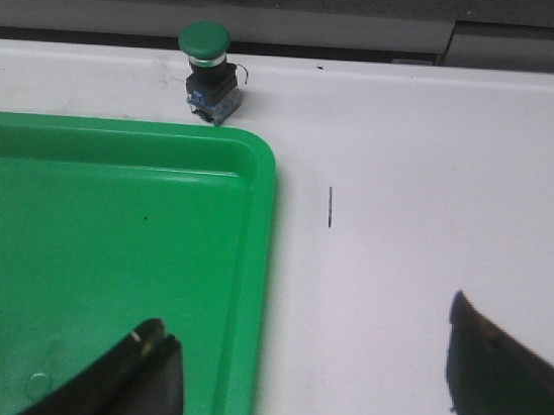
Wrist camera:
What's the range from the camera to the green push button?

Around 36.7 cm

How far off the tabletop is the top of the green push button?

Around 7.5 cm

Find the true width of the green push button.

Around 3.7 cm

